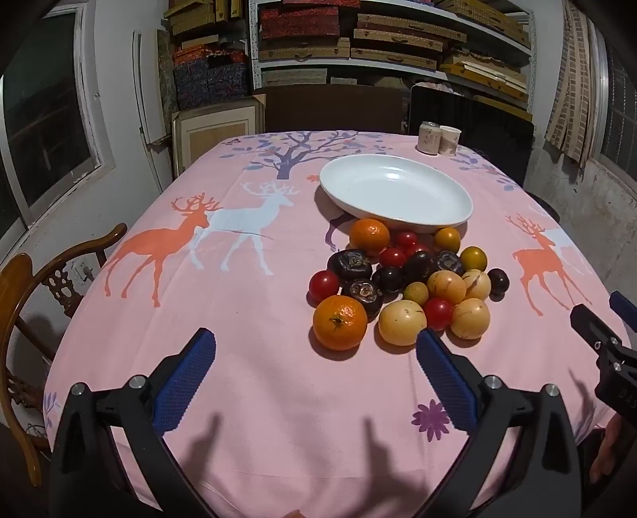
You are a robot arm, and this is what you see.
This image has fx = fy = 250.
Please report the distance between the lens and the pale yellow fruit near (402, 322). (Unit: millimeters) Reply in plain English.
It's about 187 millimeters away.
how much farther is point (215, 84) compared to the small red tomato near (438, 313)
(Unit: millimeters) Reply in plain English.
Around 1010 millimeters deeper.
Please report how much more distance separates the camera from point (400, 166) than from the large orange near (339, 322). (Unit: millimeters) Reply in plain English.
Looks like 271 millimeters.
Which sits in front relative to the camera, point (219, 167) or point (211, 105)? Reply in plain English.
Looks like point (219, 167).
Which lies at the greater depth: point (182, 279) or point (380, 359)? Reply in plain English.
Point (182, 279) is deeper.
Tell me the distance from the camera to point (383, 177). (Unit: millimeters) Reply in plain English.
441 millimeters or so.
How much is the distance from the large orange near (339, 322) to the pale yellow fruit near (402, 322) in millimeters? Reply in plain English.
53 millimeters or so.
